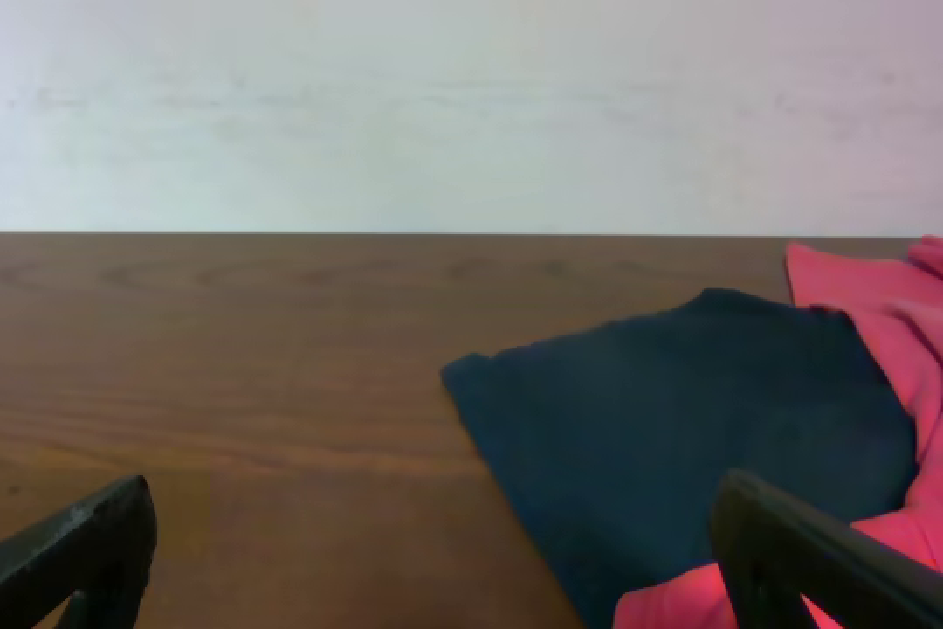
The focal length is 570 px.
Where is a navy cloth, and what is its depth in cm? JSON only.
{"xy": [617, 411], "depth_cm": 35.1}
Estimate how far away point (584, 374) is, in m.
0.385
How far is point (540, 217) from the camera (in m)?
0.592
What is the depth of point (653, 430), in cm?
33.5
